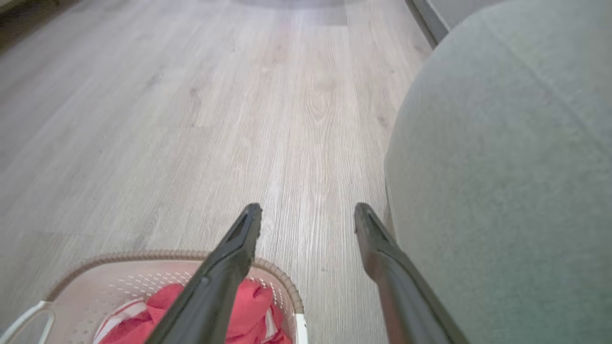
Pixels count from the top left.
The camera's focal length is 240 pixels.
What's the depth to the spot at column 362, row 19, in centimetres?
99.3
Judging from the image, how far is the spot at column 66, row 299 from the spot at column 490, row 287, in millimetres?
412
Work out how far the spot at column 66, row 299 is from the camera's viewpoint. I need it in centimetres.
25.7
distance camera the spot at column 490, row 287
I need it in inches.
6.1
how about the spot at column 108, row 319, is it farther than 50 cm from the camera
No
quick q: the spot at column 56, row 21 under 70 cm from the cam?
No
